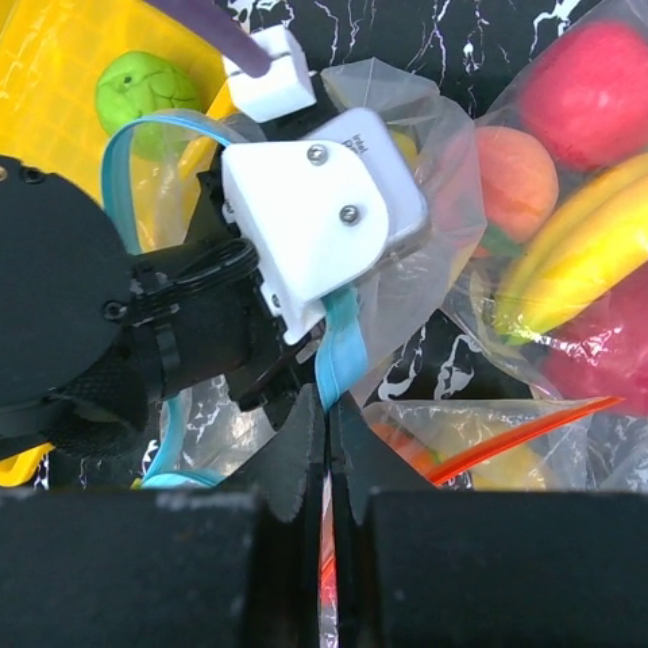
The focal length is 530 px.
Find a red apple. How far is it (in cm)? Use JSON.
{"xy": [600, 95], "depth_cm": 27.5}
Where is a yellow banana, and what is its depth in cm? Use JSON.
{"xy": [620, 176], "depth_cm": 27.3}
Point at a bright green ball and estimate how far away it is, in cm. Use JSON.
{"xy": [141, 84], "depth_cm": 33.3}
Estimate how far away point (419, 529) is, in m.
0.032
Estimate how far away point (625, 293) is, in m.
0.260
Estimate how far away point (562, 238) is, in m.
0.274
